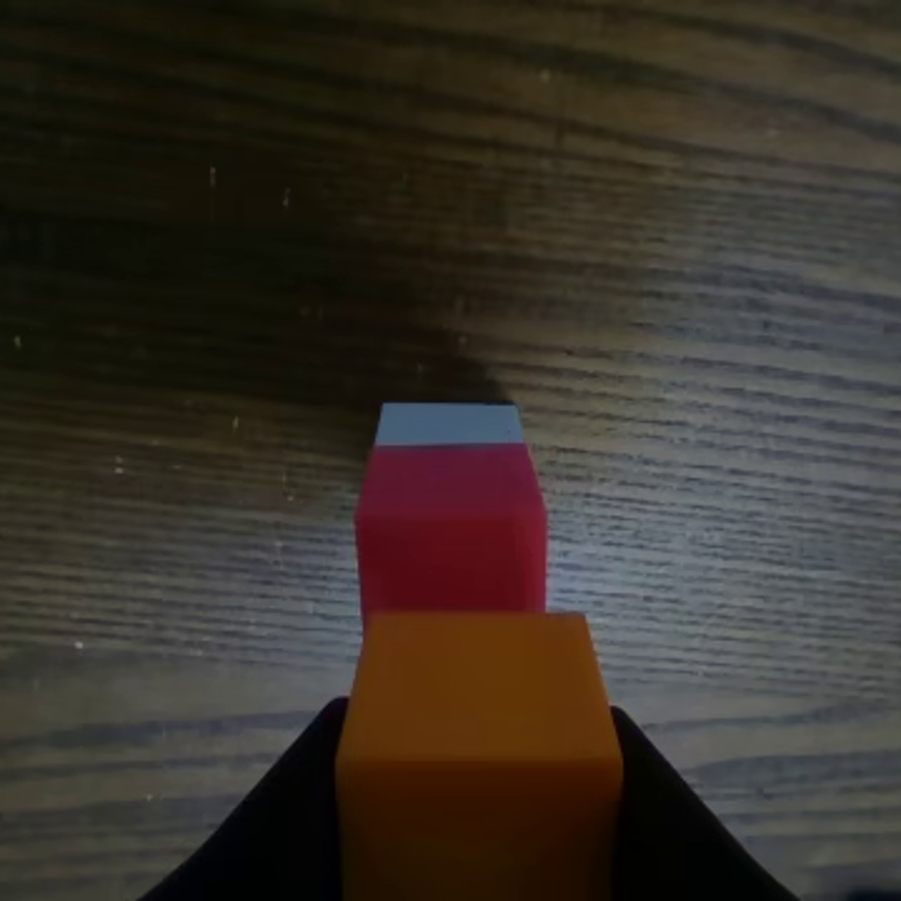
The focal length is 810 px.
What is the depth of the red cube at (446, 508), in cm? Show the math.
True size ≈ 2.5 cm
Opposite edges: (356, 515), (541, 501)
Size in the image = √((541 − 356)² + (515 − 501)²) = 186 px
Depth = focal length × true size ÷ size in the image = 810 × 2.5 ÷ 186 = 10.9 cm
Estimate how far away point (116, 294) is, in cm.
14.7
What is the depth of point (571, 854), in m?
0.078
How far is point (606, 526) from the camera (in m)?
0.167
